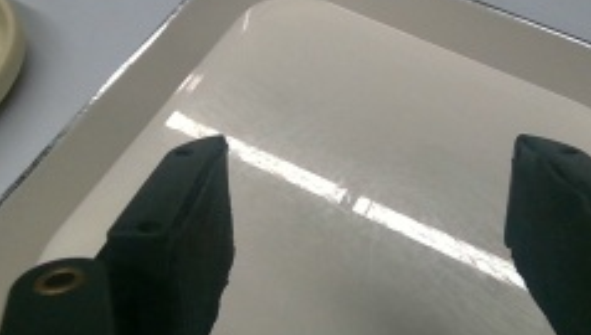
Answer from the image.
What distance is pixel column 383, row 73 from the camera at in centimeters? 17.5 cm.
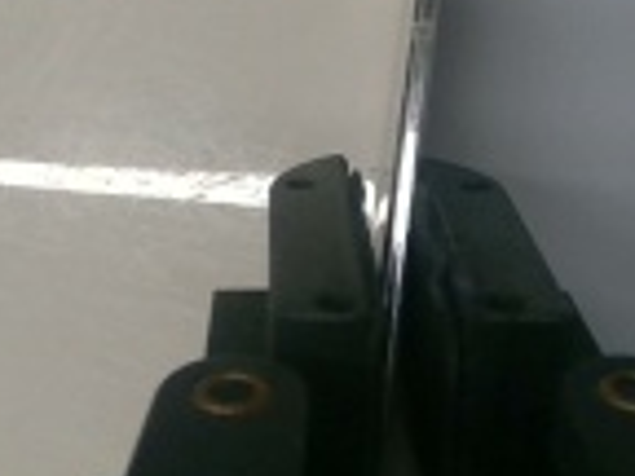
What distance is pixel column 566, row 420 from the camera at in centimeters? 6.9 cm.
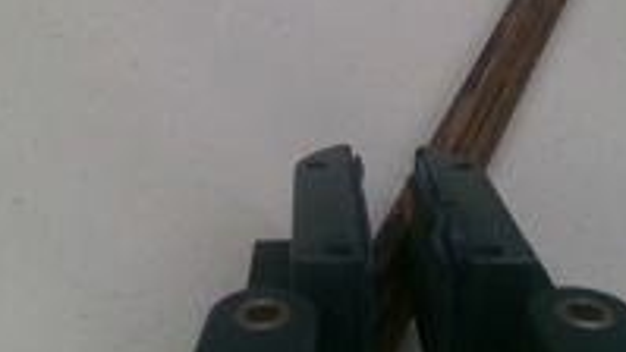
What distance is pixel column 155, row 278 from the camera at in centimeters? 12.0 cm.
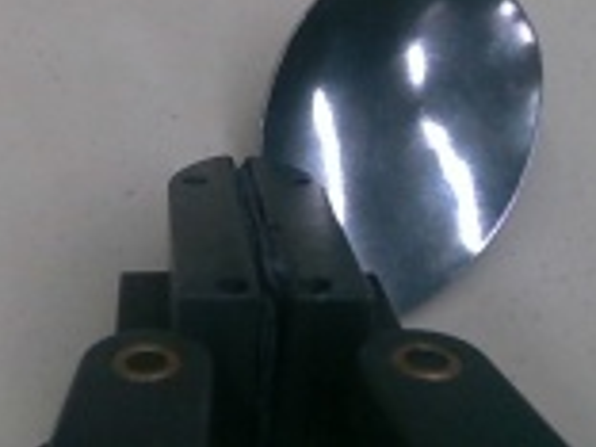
What distance is pixel column 341, row 322 from the camera at in centimeters? 7.7 cm.
